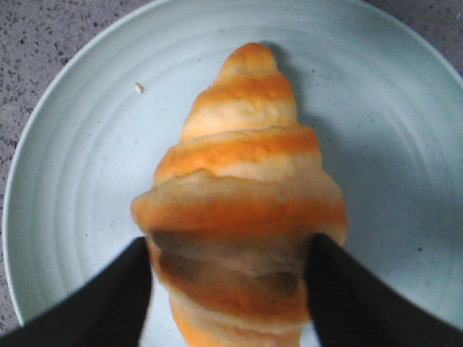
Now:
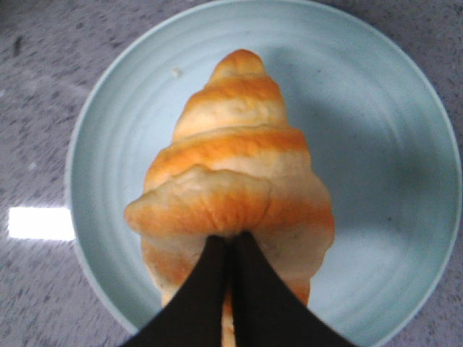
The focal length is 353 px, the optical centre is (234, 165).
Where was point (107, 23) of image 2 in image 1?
[54, 35]
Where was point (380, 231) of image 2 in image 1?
[409, 264]
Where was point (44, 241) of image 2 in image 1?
out of view
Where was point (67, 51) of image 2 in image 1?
[10, 73]
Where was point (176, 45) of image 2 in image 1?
[132, 53]
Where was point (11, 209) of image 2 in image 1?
out of view
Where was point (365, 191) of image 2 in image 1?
[385, 215]
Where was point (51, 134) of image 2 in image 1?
out of view
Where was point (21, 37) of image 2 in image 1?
out of view
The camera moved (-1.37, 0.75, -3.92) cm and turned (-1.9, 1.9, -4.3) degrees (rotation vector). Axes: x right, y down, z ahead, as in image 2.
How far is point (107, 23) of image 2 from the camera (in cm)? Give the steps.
In image 1: (54, 35)
Lens distortion: small
With the camera's turn undone = (54, 35) rotated by (1.9, -1.9, 4.3) degrees = (48, 5)
Disparity in x = 48 − 107 = -59 px
Pixels from centre = 48 − 234 = -186 px
Depth = (focal length × move right − pixels from centre × move ahead) ÷ disparity = (353 × (-1.37) − (-186) × (-3.92)) ÷ (-59) = (-483.61 − 729.12) ÷ (-59) = -1212.73 ÷ (-59) = 20.6 cm
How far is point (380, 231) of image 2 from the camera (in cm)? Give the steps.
In image 1: (409, 264)
Lens distortion: small
With the camera's turn undone = (409, 264) rotated by (1.9, -1.9, 4.3) degrees = (386, 262)
Disparity in y = 262 − 231 = 31 px
Pixels from centre = 262 − 165 = 97 px
Depth = (focal length × move down − pixels from centre × move ahead) ÷ disparity = (353 × 0.75 − 97 × (-3.92)) ÷ 31 = (264.75 − (-380.24)) ÷ 31 = 644.99 ÷ 31 = 20.8 cm
